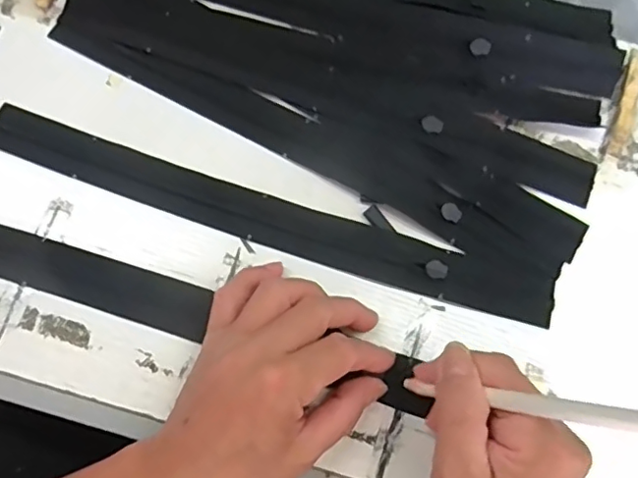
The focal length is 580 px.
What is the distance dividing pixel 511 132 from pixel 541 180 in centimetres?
3.5

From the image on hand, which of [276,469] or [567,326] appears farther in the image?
[567,326]

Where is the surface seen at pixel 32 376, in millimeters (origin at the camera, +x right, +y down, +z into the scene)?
(-160, 77, 309)

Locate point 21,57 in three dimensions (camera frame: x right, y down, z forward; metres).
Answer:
(-0.193, -0.118, 0.361)

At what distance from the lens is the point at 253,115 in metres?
0.366

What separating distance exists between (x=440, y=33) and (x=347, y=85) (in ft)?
0.227

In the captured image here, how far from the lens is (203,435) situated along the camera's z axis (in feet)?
0.854

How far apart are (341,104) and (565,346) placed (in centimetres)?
19.7

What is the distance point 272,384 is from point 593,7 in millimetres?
341

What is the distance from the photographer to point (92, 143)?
13.79 inches

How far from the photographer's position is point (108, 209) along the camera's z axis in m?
0.342

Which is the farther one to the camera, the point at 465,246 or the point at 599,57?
the point at 599,57

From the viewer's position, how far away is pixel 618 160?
14.98 inches

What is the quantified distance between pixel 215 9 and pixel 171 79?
0.061m

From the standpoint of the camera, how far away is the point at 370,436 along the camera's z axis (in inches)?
12.65

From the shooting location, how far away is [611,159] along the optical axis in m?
0.380

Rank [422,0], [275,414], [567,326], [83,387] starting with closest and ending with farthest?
[275,414] → [83,387] → [567,326] → [422,0]

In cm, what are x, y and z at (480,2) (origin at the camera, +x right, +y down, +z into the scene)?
(10.5, -15.5, 39.0)

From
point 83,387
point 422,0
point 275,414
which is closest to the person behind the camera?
point 275,414

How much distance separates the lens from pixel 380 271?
1.128 feet

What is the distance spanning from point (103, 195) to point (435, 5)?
0.244 m

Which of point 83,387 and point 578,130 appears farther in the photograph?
point 578,130

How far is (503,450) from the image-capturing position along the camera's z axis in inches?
10.37
